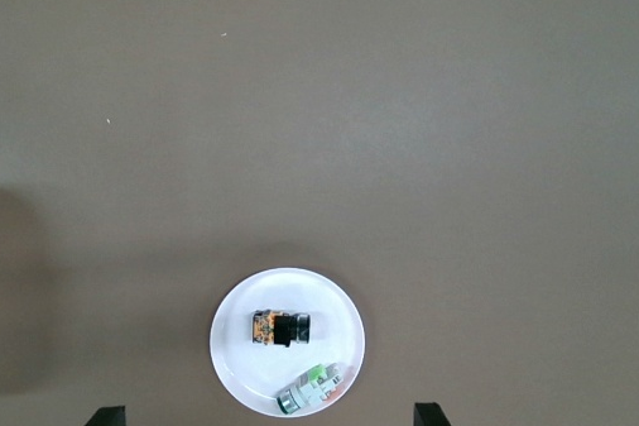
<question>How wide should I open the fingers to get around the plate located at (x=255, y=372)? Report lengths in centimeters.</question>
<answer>18.1 cm</answer>
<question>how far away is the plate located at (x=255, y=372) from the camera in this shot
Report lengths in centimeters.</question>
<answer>60.1 cm</answer>
